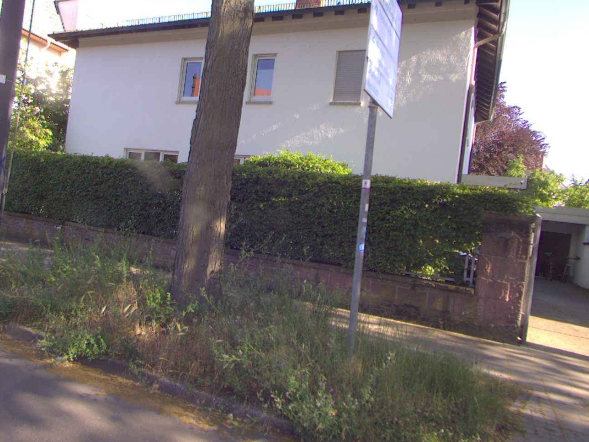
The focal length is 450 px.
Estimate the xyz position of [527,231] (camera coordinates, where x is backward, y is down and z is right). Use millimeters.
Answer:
(-6666, 141, 3224)

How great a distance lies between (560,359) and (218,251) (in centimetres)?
471

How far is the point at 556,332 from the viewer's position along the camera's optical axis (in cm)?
822

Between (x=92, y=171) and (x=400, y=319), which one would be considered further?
(x=92, y=171)

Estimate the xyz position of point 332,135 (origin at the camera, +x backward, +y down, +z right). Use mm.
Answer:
(-12954, -2344, 1044)

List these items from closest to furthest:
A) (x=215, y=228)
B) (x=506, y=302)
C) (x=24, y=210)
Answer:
(x=215, y=228), (x=506, y=302), (x=24, y=210)

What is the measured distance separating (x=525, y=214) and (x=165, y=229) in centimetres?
654

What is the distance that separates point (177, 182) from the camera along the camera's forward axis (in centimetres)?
875

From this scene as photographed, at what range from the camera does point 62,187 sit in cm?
984

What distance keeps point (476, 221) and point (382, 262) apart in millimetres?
1480

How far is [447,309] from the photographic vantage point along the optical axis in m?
6.99

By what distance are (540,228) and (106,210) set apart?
8.04 m

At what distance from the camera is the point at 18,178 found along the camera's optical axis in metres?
10.4

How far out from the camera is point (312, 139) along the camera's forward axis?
43.1ft

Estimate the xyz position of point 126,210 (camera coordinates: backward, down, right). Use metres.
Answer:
(-9.26, -0.23, -3.56)

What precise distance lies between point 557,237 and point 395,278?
57.0 feet

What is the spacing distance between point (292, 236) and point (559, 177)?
2887 centimetres

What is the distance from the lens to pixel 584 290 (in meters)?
17.6

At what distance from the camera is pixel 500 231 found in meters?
6.77

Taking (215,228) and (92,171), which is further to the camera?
(92,171)

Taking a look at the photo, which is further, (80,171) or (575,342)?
(80,171)

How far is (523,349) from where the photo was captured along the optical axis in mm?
6495

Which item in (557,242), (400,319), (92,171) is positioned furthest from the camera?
(557,242)
